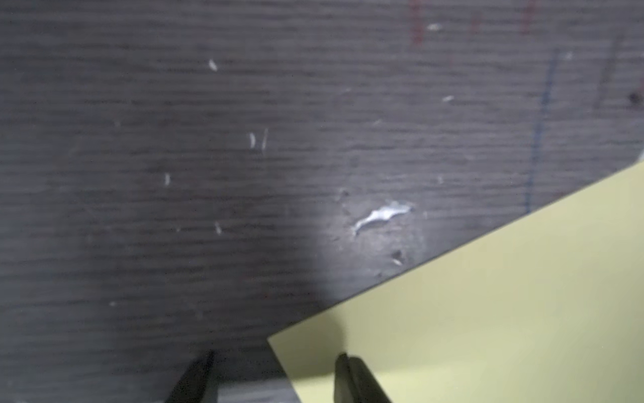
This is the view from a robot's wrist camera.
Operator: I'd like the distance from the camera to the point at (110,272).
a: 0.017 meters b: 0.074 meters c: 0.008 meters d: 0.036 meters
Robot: b: 0.074 meters
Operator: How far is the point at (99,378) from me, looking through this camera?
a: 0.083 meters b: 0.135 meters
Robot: a: 0.083 meters
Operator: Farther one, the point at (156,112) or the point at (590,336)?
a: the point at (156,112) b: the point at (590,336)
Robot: b: the point at (590,336)
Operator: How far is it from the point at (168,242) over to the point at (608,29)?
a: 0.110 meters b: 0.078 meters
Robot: a: 0.110 meters
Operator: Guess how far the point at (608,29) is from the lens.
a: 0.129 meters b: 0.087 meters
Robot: b: 0.087 meters
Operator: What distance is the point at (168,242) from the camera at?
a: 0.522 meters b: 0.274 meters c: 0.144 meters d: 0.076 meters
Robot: d: 0.076 meters
